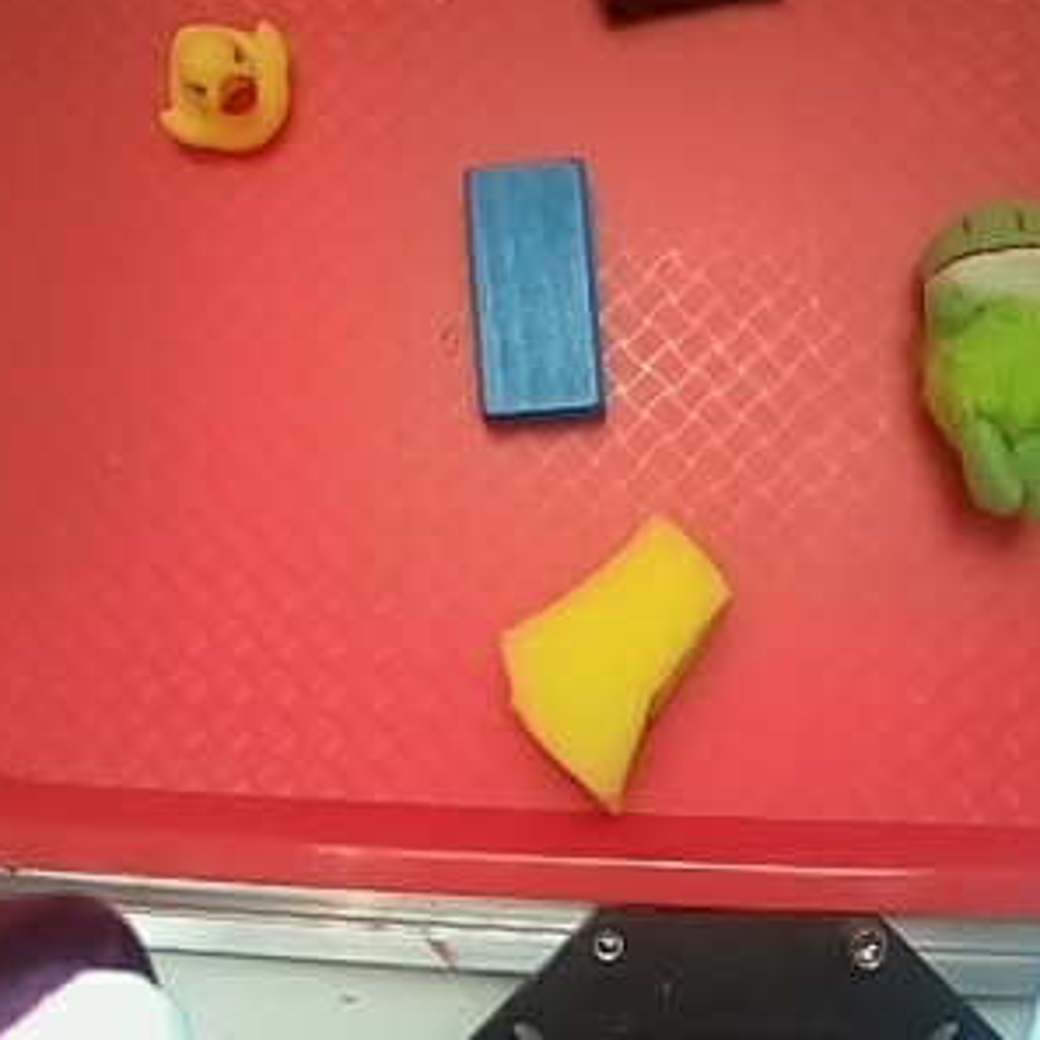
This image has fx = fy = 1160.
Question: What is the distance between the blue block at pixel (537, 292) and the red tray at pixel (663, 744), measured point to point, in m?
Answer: 0.114 metres

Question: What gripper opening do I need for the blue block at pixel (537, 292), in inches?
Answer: 1.2 inches

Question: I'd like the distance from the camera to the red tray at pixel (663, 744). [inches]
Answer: 11.0 inches

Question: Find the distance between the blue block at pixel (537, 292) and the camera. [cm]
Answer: 28.2 centimetres

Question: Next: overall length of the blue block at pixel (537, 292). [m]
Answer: 0.064 metres

